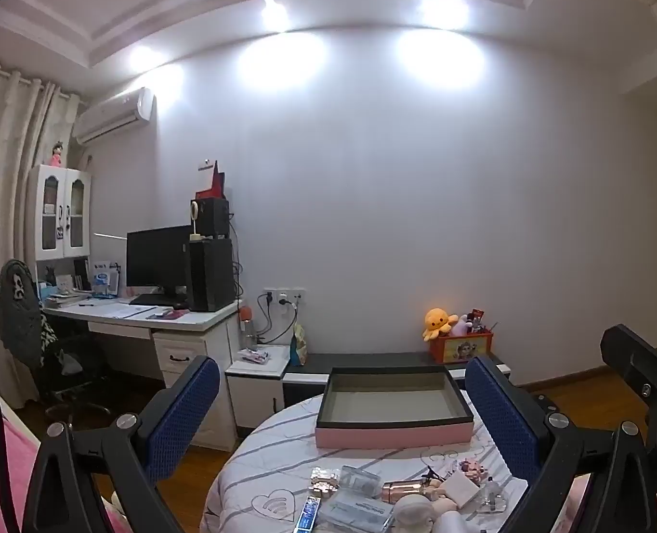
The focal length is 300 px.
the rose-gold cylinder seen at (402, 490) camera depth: 0.29 m
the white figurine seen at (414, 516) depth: 0.23 m
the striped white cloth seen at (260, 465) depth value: 0.39 m
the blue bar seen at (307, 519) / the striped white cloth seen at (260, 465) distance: 0.14 m
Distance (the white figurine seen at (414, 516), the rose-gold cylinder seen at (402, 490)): 0.06 m
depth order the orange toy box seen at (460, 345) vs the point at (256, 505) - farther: The orange toy box seen at (460, 345)
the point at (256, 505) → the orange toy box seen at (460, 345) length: 1.35 m
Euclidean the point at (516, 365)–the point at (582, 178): 1.39 m
